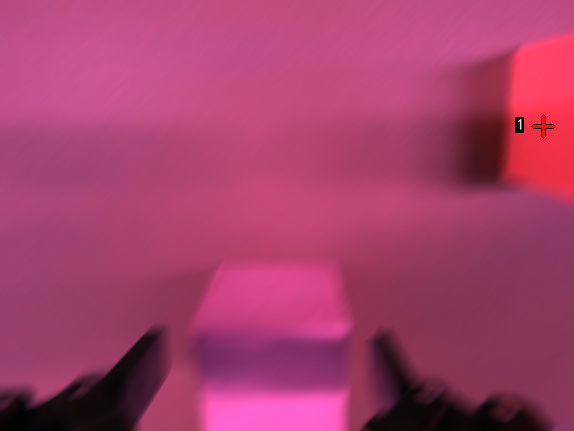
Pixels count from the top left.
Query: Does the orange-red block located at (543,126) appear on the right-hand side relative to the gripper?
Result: yes
